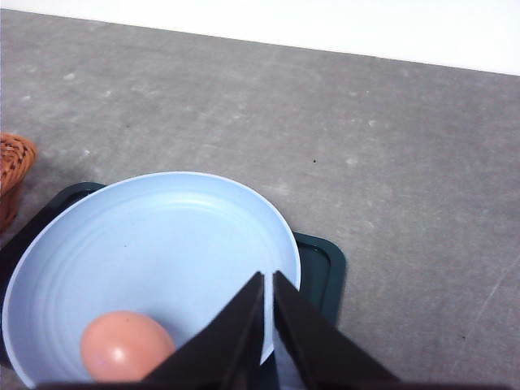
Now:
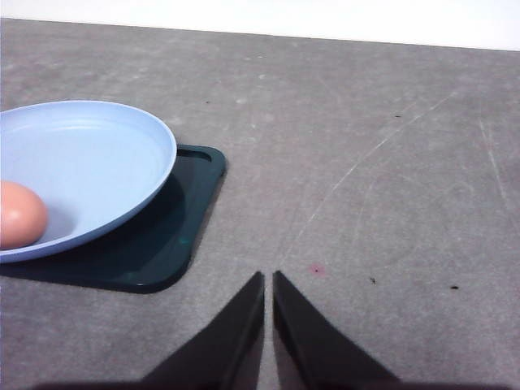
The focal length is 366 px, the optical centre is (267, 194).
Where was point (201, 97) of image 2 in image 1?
[306, 152]
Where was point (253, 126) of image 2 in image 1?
[370, 203]
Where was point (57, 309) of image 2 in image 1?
out of view
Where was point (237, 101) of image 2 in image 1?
[347, 161]
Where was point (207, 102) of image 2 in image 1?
[314, 161]
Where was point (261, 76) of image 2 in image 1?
[371, 123]
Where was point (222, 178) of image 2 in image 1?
[342, 287]
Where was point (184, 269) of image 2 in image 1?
out of view
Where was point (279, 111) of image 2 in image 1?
[398, 182]
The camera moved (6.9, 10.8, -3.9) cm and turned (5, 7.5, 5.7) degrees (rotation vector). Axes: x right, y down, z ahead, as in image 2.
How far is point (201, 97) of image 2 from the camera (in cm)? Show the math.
Match in image 1: (306, 152)
Lens distortion: small
Without the rotation = (306, 152) rotated by (-5, -7.5, -5.7) degrees = (255, 183)
Disparity in y = 183 − 97 = 86 px
Pixels from centre = 183 − 194 = -11 px
Depth = (focal length × move down − pixels from centre × move ahead) ÷ disparity = (366 × 10.8 − (-11) × (-3.9)) ÷ 86 = (3952.8 − 42.9) ÷ 86 = 3909.9 ÷ 86 = 45.5 cm
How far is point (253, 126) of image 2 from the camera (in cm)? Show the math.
Match in image 1: (370, 203)
Lens distortion: small
Without the rotation = (370, 203) rotated by (-5, -7.5, -5.7) degrees = (322, 227)
Disparity in y = 227 − 126 = 101 px
Pixels from centre = 227 − 194 = 33 px
Depth = (focal length × move down − pixels from centre × move ahead) ÷ disparity = (366 × 10.8 − 33 × (-3.9)) ÷ 101 = (3952.8 − (-128.7)) ÷ 101 = 4081.5 ÷ 101 = 40.4 cm
